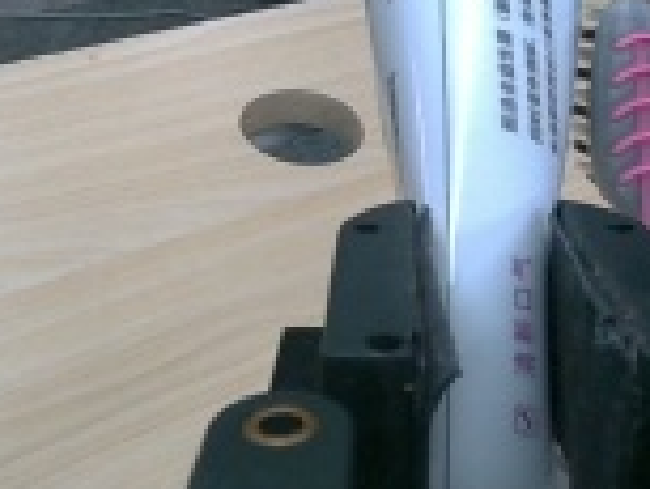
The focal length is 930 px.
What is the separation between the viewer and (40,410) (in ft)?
0.866

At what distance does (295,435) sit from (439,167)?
0.148 ft

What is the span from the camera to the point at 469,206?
105mm

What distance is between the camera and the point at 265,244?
1.057 ft

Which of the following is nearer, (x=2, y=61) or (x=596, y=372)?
(x=596, y=372)

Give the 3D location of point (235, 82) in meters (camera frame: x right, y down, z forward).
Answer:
(-0.036, -0.068, 0.390)

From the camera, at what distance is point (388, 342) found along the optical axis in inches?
3.14

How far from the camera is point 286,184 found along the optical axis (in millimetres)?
346

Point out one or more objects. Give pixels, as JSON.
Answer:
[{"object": "grey toothbrush", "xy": [635, 121]}, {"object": "white toothpaste tube", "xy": [460, 23]}]

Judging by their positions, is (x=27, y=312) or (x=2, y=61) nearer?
(x=27, y=312)

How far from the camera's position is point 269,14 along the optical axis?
434mm

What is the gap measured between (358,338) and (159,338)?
8.48 inches

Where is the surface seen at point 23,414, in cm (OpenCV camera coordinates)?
(-8.2, 4.6, 26.3)

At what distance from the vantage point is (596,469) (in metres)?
0.083

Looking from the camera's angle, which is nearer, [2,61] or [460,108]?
[460,108]

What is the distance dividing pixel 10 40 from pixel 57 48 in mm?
74

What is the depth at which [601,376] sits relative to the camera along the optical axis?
0.082 meters

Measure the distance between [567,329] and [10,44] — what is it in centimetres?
152.4
